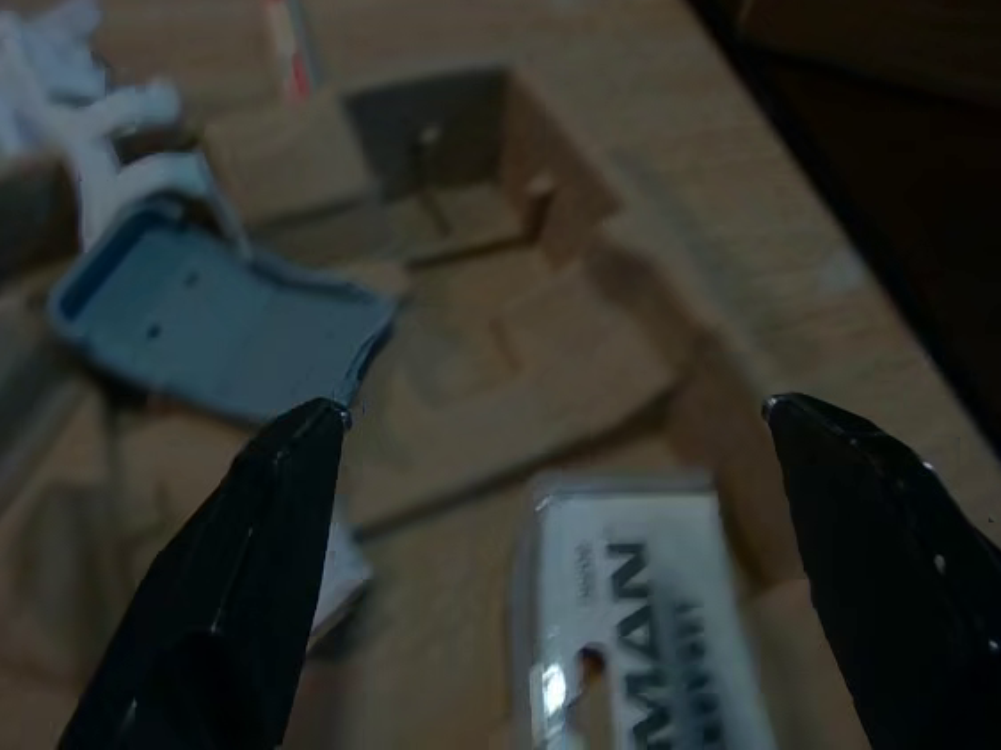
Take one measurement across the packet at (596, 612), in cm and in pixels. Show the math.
Actual size ≈ 5.0 cm
Edge pixels: (509, 614), (740, 611)
Size in pixels = √((740 - 509)² + (614 - 611)²) = 231 px
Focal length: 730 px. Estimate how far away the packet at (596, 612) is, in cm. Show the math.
Distance = focal length · actual size / size in pixels = 730 · 5.0 / 231 = 15.8 cm
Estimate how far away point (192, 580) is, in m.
0.067
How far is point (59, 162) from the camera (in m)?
0.191
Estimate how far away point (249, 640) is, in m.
0.068
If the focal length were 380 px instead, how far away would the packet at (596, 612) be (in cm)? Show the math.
Distance = focal length · actual size / size in pixels = 380 · 5.0 / 231 = 8.2 cm
